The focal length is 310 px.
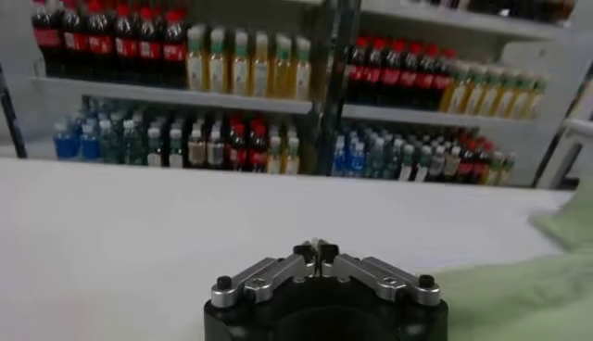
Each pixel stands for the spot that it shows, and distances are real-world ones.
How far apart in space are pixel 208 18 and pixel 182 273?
4.016ft

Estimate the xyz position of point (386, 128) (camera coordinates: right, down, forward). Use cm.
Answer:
(41.9, -21.9, 142.2)

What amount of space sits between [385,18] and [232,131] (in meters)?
0.809

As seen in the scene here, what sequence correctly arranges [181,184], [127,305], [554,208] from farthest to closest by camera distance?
1. [554,208]
2. [181,184]
3. [127,305]

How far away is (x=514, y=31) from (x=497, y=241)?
115.1 centimetres

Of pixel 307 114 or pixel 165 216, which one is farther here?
pixel 307 114

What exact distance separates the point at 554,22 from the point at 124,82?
1.605 meters

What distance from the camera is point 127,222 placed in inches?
11.75

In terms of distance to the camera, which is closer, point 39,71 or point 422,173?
point 39,71

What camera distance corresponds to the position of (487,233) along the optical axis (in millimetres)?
370

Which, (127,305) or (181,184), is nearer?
(127,305)

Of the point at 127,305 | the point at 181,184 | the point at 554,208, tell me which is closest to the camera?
the point at 127,305

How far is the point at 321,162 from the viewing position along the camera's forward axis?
113.2 cm

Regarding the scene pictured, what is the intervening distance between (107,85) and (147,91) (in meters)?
0.120

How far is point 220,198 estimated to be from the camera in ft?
1.174

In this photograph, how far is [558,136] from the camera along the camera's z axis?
1207 mm

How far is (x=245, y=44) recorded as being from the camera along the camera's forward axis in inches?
40.18

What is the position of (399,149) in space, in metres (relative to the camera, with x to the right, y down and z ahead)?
(0.418, -0.105, 1.238)

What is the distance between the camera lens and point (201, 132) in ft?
3.714

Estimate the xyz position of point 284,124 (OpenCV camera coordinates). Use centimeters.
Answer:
(-5.1, -21.9, 131.9)

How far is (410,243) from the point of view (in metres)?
0.334

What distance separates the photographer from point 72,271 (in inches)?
9.47

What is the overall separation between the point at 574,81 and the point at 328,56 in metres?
0.986
